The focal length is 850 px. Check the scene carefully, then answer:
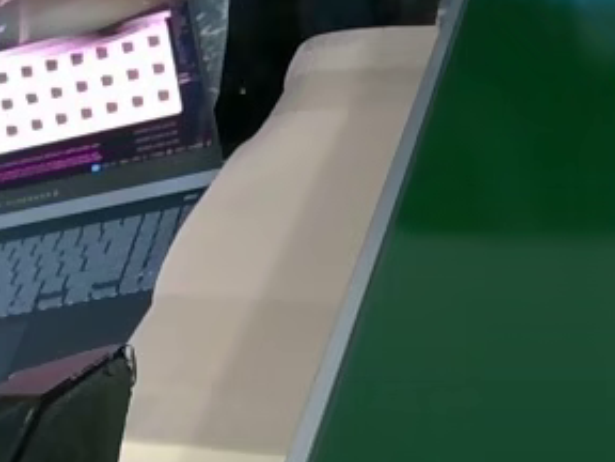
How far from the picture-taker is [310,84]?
0.555 m

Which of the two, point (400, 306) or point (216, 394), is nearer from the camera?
point (400, 306)

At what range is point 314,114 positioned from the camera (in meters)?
0.517

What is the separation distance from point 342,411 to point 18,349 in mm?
365

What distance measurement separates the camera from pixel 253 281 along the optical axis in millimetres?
385

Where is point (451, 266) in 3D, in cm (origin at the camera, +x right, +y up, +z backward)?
(4.1, -1.0, -24.1)

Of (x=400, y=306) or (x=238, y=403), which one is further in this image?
(x=238, y=403)

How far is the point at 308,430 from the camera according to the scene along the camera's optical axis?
0.197 meters

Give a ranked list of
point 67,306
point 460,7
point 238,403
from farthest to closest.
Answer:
point 67,306
point 460,7
point 238,403

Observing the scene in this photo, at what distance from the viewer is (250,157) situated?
489 mm

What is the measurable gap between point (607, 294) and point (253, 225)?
0.236m

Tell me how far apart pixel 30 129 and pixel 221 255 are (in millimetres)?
310

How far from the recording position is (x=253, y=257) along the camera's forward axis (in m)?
0.401

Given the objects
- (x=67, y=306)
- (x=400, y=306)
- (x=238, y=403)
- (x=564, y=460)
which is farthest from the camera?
(x=67, y=306)

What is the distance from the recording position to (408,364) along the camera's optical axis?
209 mm

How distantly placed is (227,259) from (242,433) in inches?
4.79

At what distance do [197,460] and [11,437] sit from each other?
23.1 centimetres

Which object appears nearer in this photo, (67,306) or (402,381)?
(402,381)

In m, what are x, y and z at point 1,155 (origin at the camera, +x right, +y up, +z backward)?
(-0.233, 0.056, -0.659)

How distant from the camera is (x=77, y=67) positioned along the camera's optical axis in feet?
2.156

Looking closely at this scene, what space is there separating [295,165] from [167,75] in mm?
234

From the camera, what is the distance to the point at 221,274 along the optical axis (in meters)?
0.396

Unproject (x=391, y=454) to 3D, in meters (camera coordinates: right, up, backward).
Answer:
(0.019, -0.050, -0.184)
